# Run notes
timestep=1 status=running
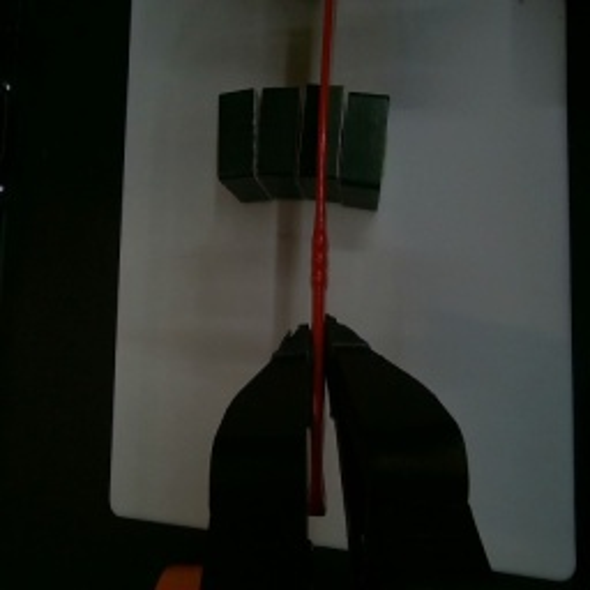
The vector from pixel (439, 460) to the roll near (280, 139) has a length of 129mm.
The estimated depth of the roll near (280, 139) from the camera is 167mm.
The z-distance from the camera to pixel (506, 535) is 173mm.
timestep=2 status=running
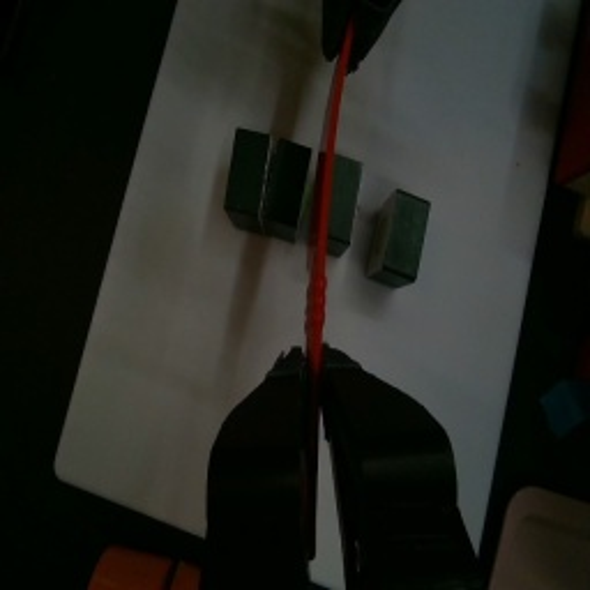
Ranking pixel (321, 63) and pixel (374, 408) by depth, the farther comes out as pixel (321, 63).
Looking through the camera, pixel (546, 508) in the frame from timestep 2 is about 213mm away.
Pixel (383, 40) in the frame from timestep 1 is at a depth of 194mm.
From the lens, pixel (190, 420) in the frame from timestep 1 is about 205mm away.
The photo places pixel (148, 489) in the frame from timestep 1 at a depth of 208mm.
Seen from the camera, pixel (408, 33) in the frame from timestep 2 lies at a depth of 232mm.
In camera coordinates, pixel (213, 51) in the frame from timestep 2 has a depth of 225mm.
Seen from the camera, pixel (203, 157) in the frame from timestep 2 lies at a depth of 220mm.
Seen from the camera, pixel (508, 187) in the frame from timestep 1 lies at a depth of 180mm.
